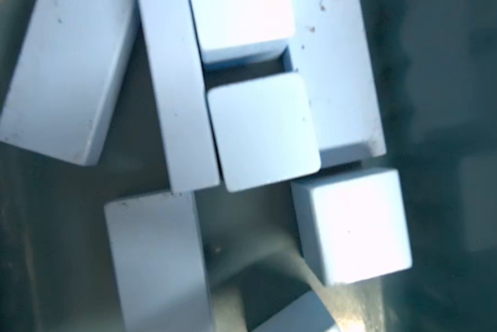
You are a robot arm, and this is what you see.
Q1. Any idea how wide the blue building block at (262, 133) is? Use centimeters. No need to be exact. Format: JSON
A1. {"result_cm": 3}

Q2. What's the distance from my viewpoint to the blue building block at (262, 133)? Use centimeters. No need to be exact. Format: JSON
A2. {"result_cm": 11}

